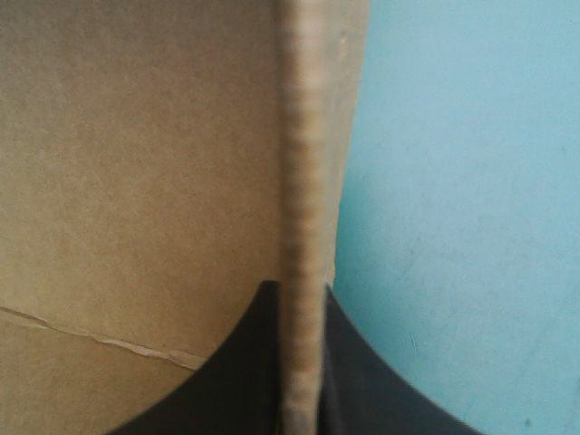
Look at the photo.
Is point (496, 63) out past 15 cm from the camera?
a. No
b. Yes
b
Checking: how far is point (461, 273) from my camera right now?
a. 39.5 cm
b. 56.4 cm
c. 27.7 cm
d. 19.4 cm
c
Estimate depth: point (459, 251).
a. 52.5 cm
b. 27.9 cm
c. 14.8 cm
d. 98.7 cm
b
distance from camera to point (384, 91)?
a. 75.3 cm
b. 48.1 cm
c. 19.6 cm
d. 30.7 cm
d
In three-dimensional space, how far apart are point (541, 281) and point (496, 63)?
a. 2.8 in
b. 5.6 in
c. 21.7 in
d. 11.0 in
b
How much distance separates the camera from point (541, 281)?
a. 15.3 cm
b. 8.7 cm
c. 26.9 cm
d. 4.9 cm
c
